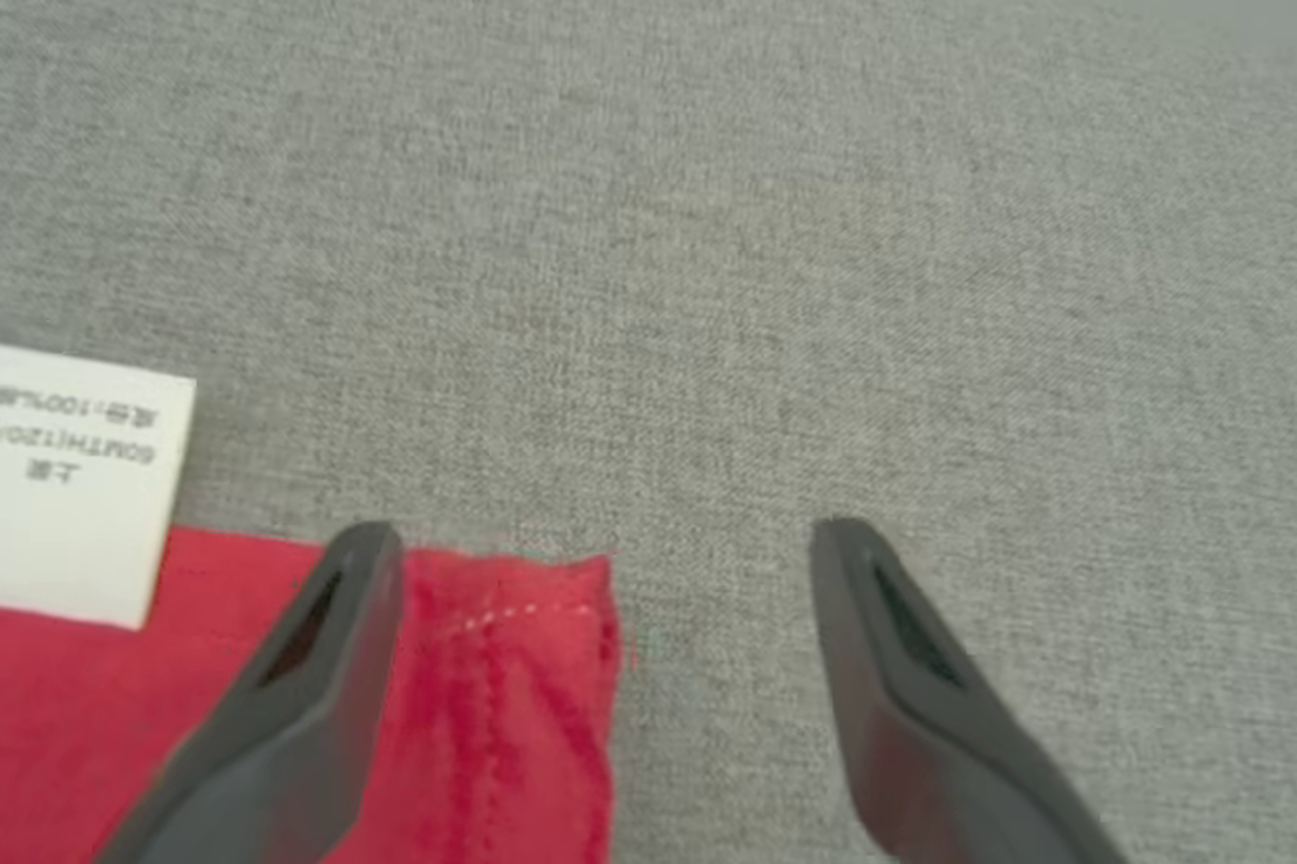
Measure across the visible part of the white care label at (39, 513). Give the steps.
Real size ≈ 3.1 cm
Edge pixels: (22, 609), (69, 356)
Apparent size = sqrt((69 - 22)^2 + (609 - 356)^2) = 257 px
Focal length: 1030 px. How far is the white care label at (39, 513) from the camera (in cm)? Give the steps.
Depth = focal length * real size / apparent size = 1030 * 3.1 / 257 = 12.4 cm
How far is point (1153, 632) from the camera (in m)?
0.159
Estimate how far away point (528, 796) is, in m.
0.121
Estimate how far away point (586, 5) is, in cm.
20.1
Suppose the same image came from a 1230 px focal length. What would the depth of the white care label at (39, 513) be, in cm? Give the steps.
Depth = focal length * real size / apparent size = 1230 * 3.1 / 257 = 14.8 cm
